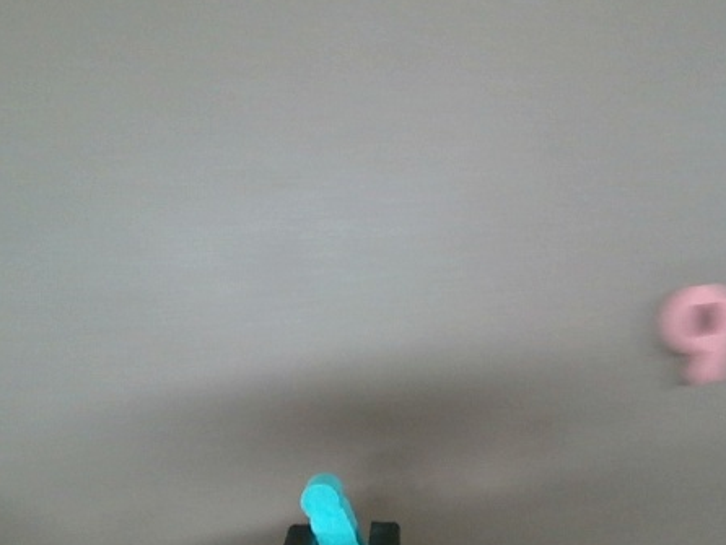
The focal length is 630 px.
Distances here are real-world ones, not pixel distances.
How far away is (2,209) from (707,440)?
0.261 metres

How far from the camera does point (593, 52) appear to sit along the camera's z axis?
0.754 feet

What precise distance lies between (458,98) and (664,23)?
0.081 metres

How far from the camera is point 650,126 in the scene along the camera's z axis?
228 mm

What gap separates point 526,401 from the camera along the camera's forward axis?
220 mm

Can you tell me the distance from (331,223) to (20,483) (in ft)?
0.455

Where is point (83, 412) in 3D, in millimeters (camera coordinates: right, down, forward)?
(-96, 48, 215)

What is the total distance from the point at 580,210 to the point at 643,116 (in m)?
0.042

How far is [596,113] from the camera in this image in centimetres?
22.8

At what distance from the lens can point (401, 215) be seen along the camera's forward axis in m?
0.224

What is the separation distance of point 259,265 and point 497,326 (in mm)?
86

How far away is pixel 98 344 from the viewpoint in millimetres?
217

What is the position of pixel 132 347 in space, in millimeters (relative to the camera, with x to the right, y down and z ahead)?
(-79, 26, 218)

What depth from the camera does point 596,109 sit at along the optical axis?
0.749ft

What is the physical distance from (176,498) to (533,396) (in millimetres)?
130

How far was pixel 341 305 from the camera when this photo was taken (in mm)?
221

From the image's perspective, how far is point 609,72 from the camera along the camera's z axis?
0.229 meters

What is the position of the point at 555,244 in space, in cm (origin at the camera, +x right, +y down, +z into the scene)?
(6.9, -1.0, 22.4)
